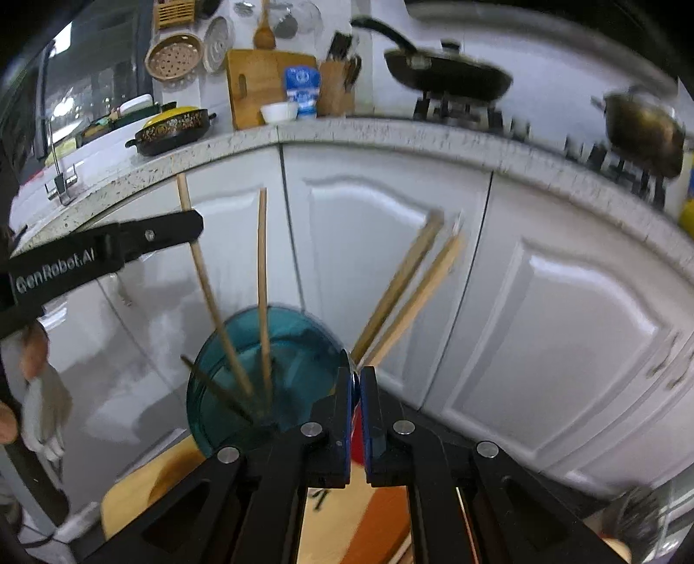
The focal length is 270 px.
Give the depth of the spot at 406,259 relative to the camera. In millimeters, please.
The camera is 117 mm from the spot at 406,259.
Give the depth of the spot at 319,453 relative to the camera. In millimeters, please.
The camera is 74 mm from the spot at 319,453.
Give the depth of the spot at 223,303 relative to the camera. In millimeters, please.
The camera is 588 mm from the spot at 223,303.
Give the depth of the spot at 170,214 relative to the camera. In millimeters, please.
The camera is 113 mm from the spot at 170,214.
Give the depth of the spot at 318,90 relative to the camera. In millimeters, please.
The camera is 630 mm from the spot at 318,90.
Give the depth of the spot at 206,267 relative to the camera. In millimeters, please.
The camera is 514 mm from the spot at 206,267.
